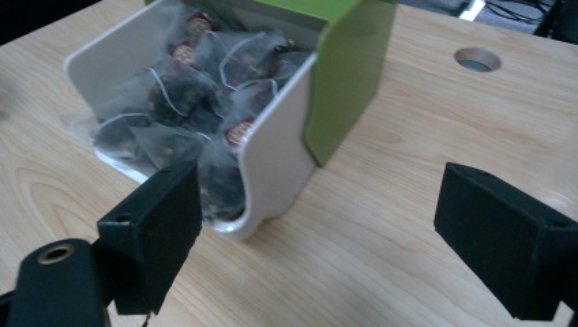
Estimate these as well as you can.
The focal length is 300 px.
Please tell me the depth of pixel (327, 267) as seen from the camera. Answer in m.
0.204 metres

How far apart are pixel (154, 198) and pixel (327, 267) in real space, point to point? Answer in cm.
15.8 centimetres

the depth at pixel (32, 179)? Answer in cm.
26.4 centimetres

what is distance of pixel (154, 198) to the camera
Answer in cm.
7.2 centimetres

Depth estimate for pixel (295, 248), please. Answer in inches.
8.4 inches

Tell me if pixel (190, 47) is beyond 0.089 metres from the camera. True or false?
true

